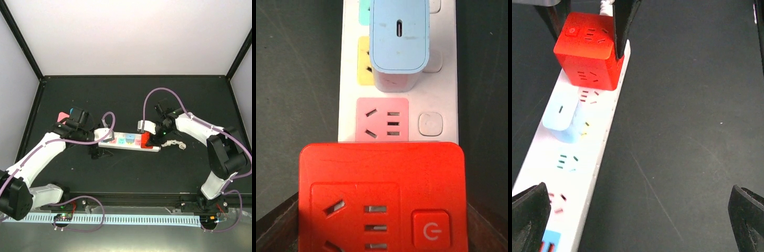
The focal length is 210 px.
- Is the red cube plug at [383, 194] less than 1 centimeter from where the fingers end? Answer yes or no.
= No.
